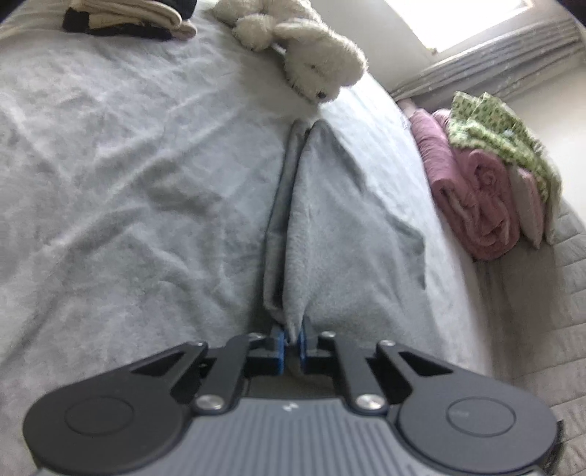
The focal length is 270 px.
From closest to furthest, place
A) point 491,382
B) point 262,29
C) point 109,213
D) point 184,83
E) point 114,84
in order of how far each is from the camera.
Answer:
point 491,382, point 109,213, point 114,84, point 184,83, point 262,29

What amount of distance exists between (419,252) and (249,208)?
0.967ft

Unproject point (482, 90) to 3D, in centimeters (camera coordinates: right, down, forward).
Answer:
(160.0, -139.2, 153.1)

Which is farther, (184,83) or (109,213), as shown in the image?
(184,83)

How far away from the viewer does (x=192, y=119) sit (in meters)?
0.192

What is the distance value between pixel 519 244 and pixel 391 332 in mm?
1129

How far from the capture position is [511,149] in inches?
27.08

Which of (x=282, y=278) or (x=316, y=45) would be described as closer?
(x=282, y=278)

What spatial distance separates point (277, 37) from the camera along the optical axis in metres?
0.305

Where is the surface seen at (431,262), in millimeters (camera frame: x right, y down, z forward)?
(289, 10, 509)

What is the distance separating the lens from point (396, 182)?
537 mm

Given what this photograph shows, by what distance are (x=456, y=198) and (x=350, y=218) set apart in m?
0.765

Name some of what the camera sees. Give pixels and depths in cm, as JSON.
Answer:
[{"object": "green patterned cloth", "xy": [502, 135], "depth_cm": 75.4}, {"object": "grey garment", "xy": [340, 234], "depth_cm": 25.2}, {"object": "white plush toy", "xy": [311, 62], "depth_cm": 32.9}]

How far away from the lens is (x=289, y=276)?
17.0cm

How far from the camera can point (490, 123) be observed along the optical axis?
0.791 m

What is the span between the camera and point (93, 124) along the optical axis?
0.127 m

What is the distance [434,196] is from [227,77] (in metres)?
0.794

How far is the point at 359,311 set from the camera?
0.223 m
